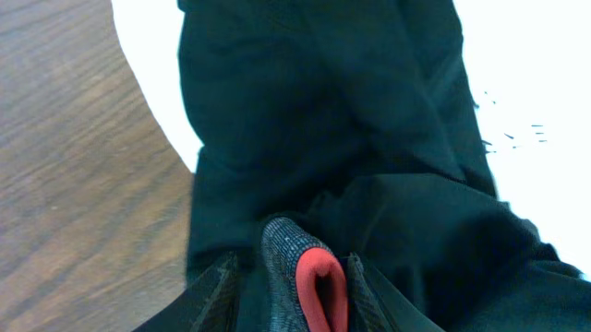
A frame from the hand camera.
<question>Estimate the distance between the camera and the black fabric seen at <327, 97>.</question>
<answer>about 16.3 cm</answer>
<question>With depth held fixed, what translation aligns the gripper with the black fabric seen at <327, 97>?</question>
<answer>right by 1.8 cm; up by 3.7 cm</answer>
